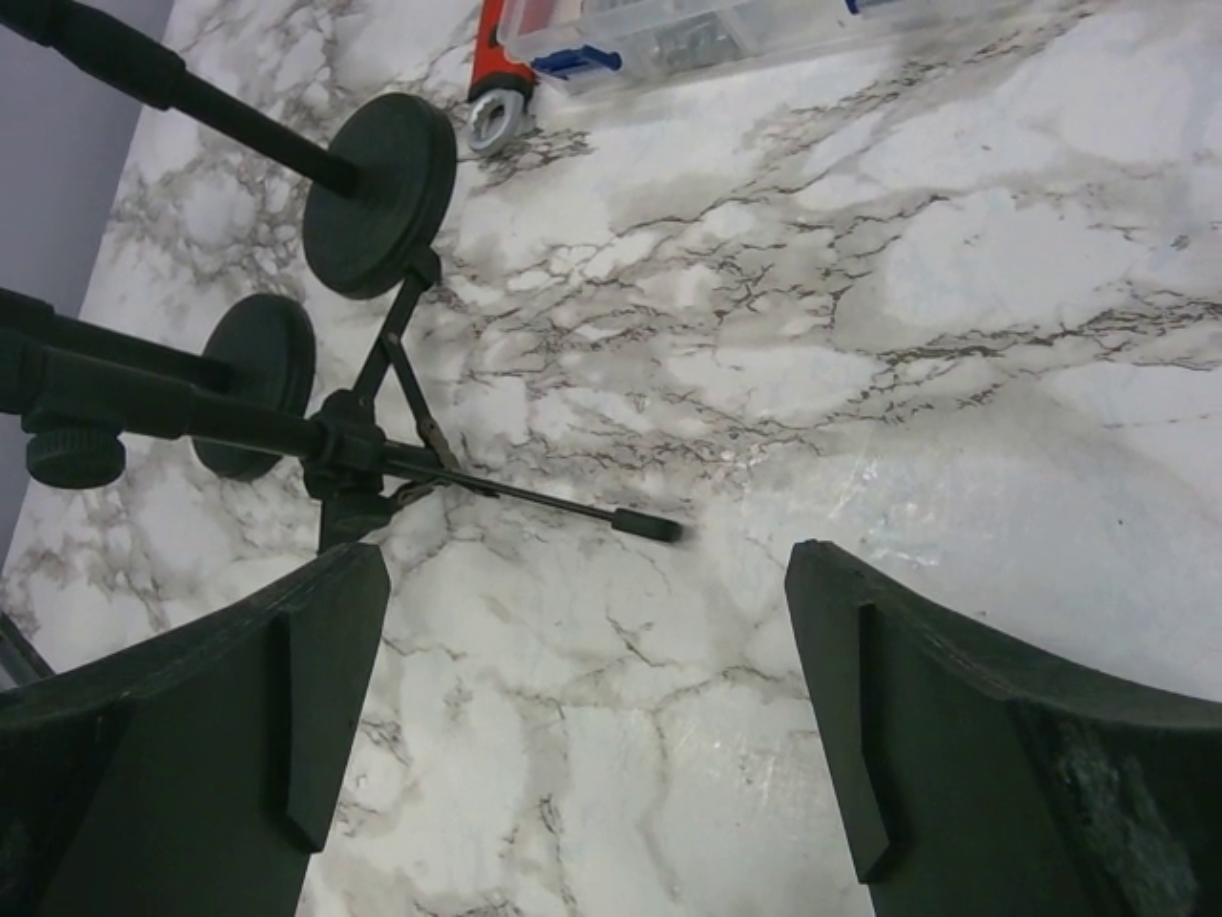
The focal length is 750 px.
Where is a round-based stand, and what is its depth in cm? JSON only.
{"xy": [363, 237], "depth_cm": 37.3}
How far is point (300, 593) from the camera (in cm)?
11.3
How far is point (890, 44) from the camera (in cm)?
24.4
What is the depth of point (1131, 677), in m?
0.177
